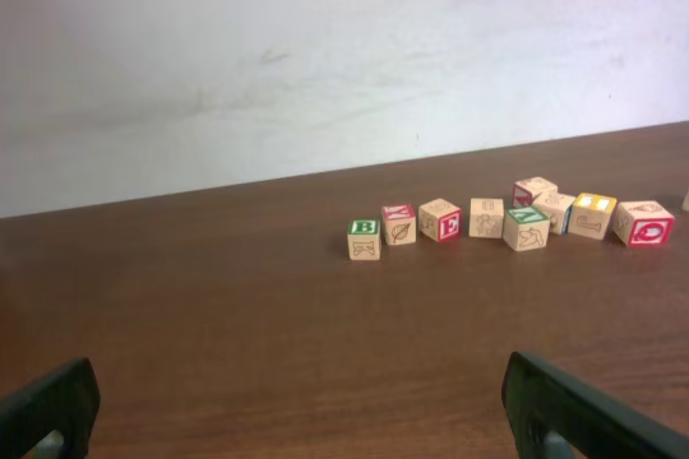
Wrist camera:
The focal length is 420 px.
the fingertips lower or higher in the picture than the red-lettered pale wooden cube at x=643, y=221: lower
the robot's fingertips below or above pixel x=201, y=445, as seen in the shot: above
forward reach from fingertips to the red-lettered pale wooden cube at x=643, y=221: 0.255 m
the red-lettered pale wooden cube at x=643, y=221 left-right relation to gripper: right
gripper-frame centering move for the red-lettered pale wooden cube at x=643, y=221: 0.297 m to the right, then 0.078 m down
